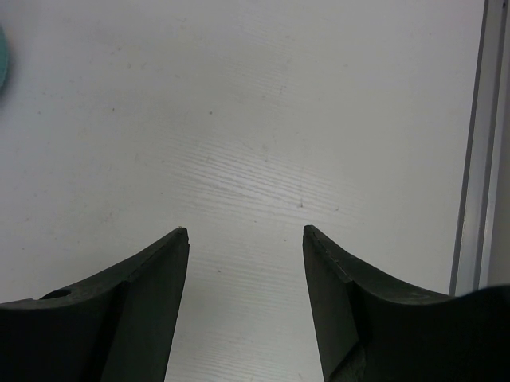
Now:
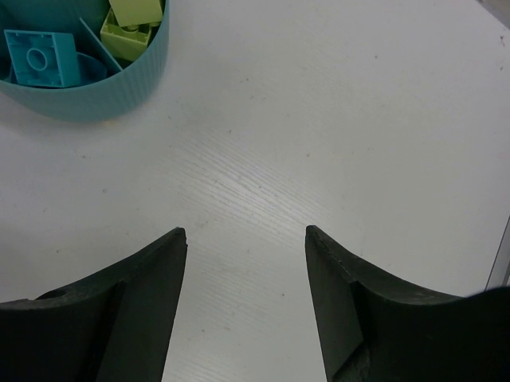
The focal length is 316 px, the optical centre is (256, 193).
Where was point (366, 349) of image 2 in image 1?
on the gripper
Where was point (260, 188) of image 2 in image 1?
[162, 162]
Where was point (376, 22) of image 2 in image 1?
out of view
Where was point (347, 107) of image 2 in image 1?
[245, 48]
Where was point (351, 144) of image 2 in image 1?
[259, 88]
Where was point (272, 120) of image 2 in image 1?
[160, 85]
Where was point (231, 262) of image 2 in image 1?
hidden
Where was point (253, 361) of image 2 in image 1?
[201, 351]
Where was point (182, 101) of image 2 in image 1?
[50, 91]
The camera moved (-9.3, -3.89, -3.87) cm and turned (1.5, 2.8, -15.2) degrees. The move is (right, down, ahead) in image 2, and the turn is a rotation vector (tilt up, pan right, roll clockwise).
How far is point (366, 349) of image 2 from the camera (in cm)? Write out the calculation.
Match in image 1: it moves with the camera, so can't triangulate
Depth ≈ 6.7 cm
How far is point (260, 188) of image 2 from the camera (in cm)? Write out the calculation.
Match in image 1: (162, 162)
Lens distortion: small
With the camera's turn undone = (162, 162) rotated by (-1.5, -2.8, 15.2) degrees = (156, 144)
Shift in x = 156 − 260 = -104 px
Pixels from centre = 156 − 256 = -100 px
Depth = (focal length × move right − pixels from centre × move ahead) ÷ shift = (316 × (-9.3) − (-100) × (-3.87)) ÷ (-104) = (-2938.8 − 387) ÷ (-104) = -3325.8 ÷ (-104) = 32.0 cm
